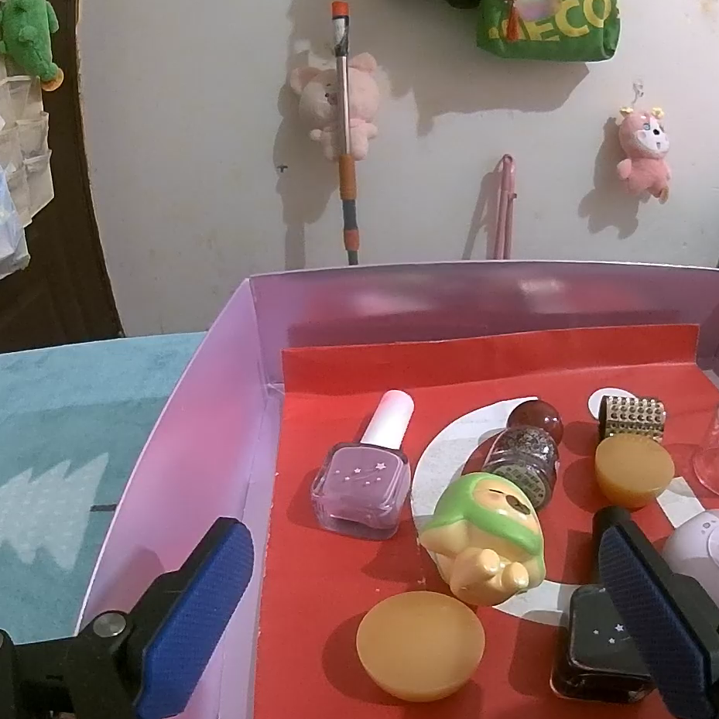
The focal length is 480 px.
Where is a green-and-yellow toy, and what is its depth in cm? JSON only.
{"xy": [485, 535], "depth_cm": 14.5}
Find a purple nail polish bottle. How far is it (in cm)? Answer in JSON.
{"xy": [360, 489], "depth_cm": 18.2}
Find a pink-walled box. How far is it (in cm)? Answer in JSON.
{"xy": [205, 464], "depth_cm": 16.3}
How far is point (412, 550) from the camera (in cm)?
17.9
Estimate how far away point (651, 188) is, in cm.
103.5
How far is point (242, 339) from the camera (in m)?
0.219
